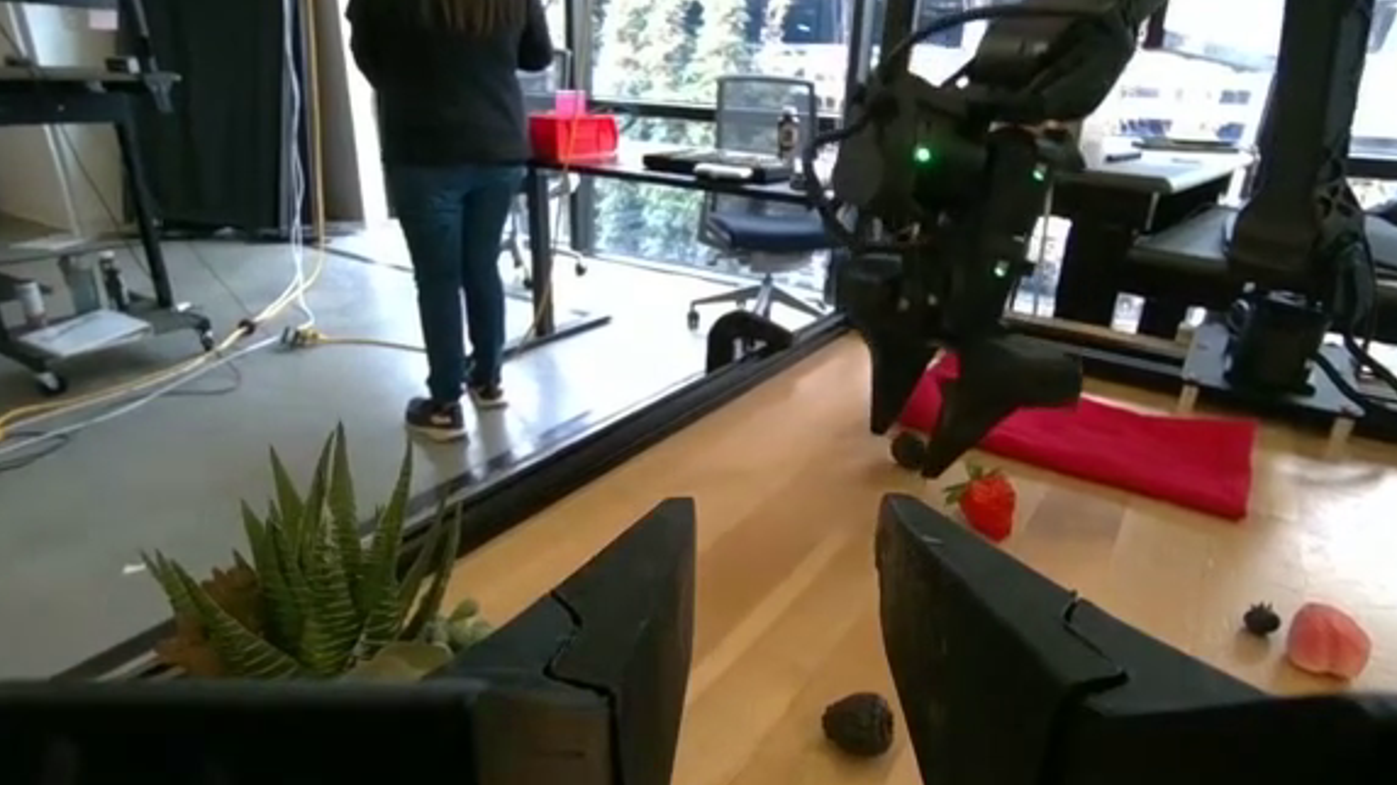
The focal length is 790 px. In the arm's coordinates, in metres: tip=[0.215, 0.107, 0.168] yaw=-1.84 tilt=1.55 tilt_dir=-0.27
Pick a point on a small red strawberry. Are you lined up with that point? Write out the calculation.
Small red strawberry: pixel (986, 493)
Spot straight below the gripper: below the image
Error right in the image: about 0.156 m
Error up in the image: about 0.321 m
Image right, in the arm's axes = (cos(yaw), sin(yaw)) = (cos(-1.84), sin(-1.84)) = (-0.266, -0.964)
Image up, in the arm's axes = (-sin(yaw), cos(yaw)) = (0.964, -0.266)
Move = error right * image right + error up * image up = 0.156 * (-0.266, -0.964) + 0.321 * (0.964, -0.266) = (0.268, -0.236) m
Goal = tip + move = (0.215, 0.107) + (0.268, -0.236) = (0.483, -0.129) m
Length of the move = sqrt(0.268^2 + (-0.236)^2) = 0.357 m
Lined up (within 0.02 m)? 0.357 >= 0.02, so no
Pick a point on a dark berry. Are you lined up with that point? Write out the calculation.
Dark berry: pixel (854, 722)
Spot straight below the gripper: below the image
Error right in the image: about 0.054 m
Error up in the image: about 0.153 m
Image right, in the arm's axes = (cos(yaw), sin(yaw)) = (cos(-1.84), sin(-1.84)) = (-0.266, -0.964)
Image up, in the arm's axes = (-sin(yaw), cos(yaw)) = (0.964, -0.266)
Move = error right * image right + error up * image up = 0.054 * (-0.266, -0.964) + 0.153 * (0.964, -0.266) = (0.133, -0.093) m
Goal = tip + move = (0.215, 0.107) + (0.133, -0.093) = (0.348, 0.014) m
Length of the move = sqrt(0.133^2 + (-0.093)^2) = 0.162 m
Lined up (within 0.02 m)? 0.162 >= 0.02, so no
